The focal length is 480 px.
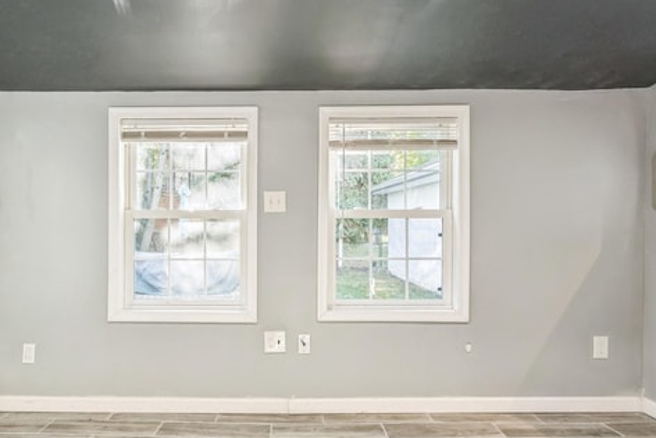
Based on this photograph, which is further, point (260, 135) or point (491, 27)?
point (260, 135)

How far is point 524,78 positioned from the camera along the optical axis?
9.27 ft

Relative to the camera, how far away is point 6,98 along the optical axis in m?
2.77

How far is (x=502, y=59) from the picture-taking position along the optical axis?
2.57m

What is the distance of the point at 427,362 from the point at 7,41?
2836 mm

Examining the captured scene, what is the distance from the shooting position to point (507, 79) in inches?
112

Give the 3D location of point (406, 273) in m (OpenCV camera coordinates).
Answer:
(0.49, 0.35, 3.05)

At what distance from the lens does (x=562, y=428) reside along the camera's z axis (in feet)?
8.85

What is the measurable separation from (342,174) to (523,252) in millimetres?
1189

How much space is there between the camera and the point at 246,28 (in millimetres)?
2169

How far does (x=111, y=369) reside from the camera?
2768mm

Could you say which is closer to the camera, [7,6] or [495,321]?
[7,6]

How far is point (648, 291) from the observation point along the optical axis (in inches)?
118

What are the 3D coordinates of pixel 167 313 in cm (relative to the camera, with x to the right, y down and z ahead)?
(-98, 58, 281)

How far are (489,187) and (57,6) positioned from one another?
96.6 inches

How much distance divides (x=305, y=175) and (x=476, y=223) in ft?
3.53

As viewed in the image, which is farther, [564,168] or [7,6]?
[564,168]

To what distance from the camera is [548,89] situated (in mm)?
2993

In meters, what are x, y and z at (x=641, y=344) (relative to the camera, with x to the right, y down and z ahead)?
(1.88, 0.76, 3.01)

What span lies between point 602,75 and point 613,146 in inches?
18.1

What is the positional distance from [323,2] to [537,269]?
6.58ft
